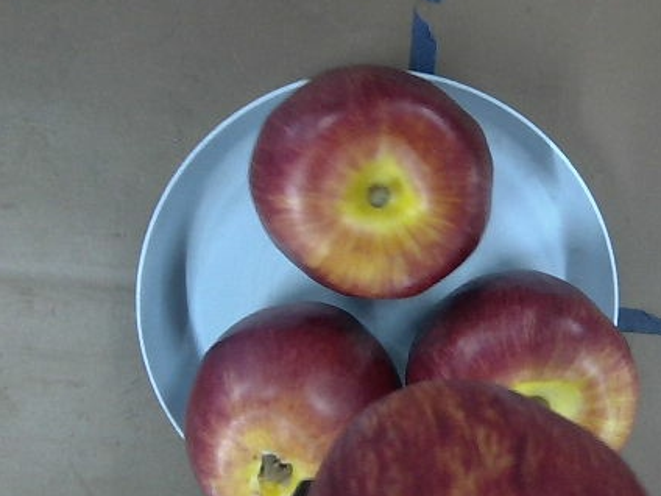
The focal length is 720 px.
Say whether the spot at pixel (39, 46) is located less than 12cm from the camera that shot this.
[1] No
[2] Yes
[1] No

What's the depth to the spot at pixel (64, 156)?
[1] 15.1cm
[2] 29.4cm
[2] 29.4cm

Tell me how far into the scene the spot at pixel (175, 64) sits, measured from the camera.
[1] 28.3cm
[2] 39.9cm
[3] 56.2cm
[1] 28.3cm

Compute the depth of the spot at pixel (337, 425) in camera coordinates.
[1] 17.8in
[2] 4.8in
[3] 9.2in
[3] 9.2in

